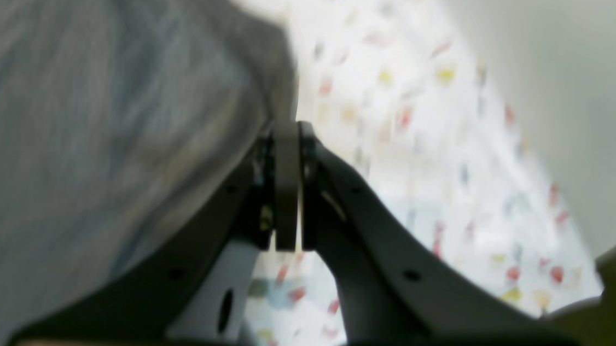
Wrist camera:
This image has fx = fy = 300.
> Can you tell me whether the spot at (517, 191) or the spot at (215, 233) is closer to the camera?
The spot at (215, 233).
> Can you tell me whether the spot at (226, 211) or the spot at (372, 183) is closer to the camera?
The spot at (226, 211).
> Can you tell me whether the spot at (388, 245) or the spot at (113, 62) is closer to the camera?
The spot at (388, 245).
> How far is the spot at (586, 195) from where the picture was taken? Measure in inches. Round it.
~8 in.
> Find the distance between the spot at (388, 245) and the spot at (517, 191). Measure in inches. Round it.
~7 in.
> What's the spatial distance between the spot at (113, 62) and the spot at (372, 183)? Measure in inches. Round it.
~7 in.
> Please compute the straight-line distance between the spot at (215, 233) and the spot at (586, 195). Measure in inches. Round it.
~10 in.
